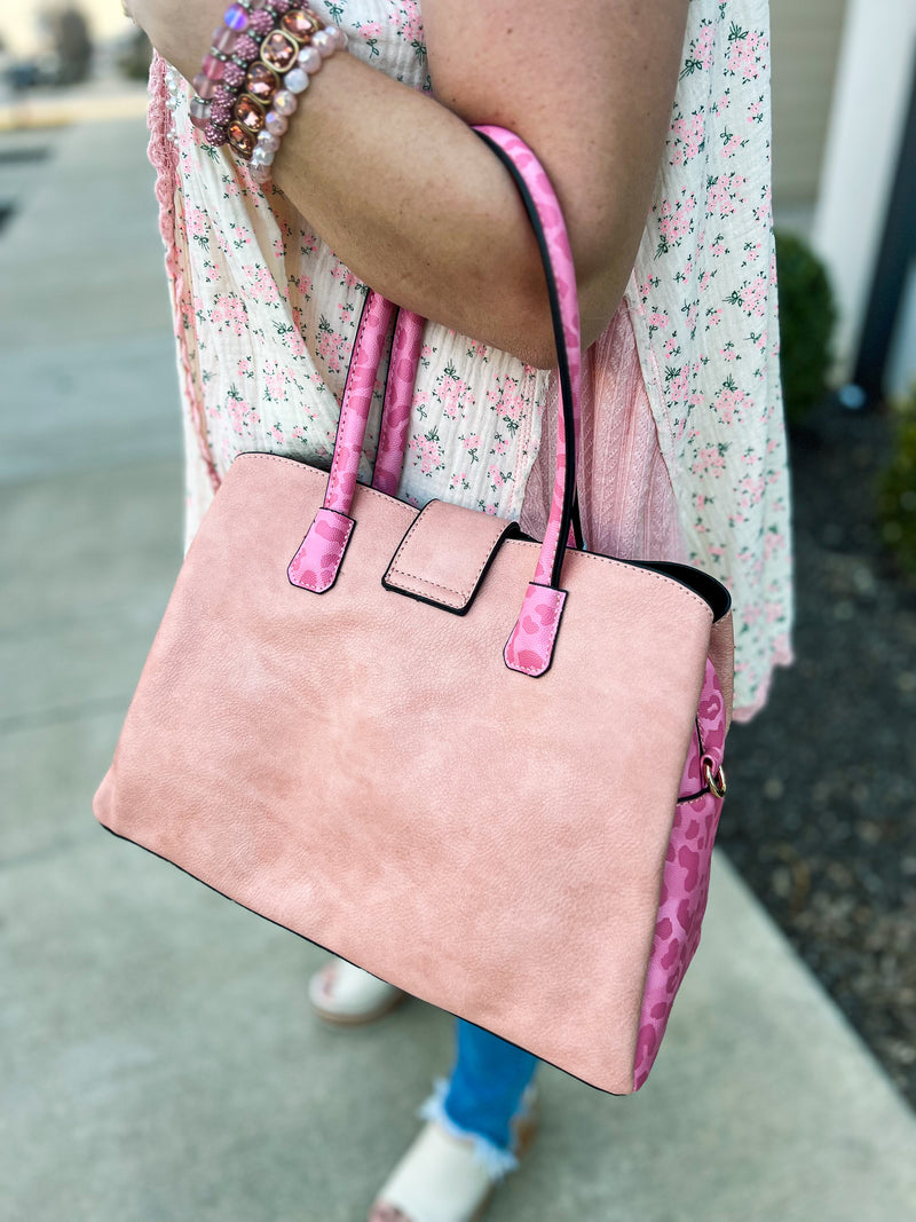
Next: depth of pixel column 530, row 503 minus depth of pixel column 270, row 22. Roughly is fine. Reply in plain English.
About 16 cm further away.
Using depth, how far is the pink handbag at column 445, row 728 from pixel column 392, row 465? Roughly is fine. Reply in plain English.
My estimate is 16 cm.
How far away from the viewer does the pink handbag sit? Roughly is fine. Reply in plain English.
I'd say 69 cm.
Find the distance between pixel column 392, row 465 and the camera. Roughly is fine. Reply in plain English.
Around 76 cm.
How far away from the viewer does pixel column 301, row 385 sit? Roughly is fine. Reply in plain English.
Around 75 cm.
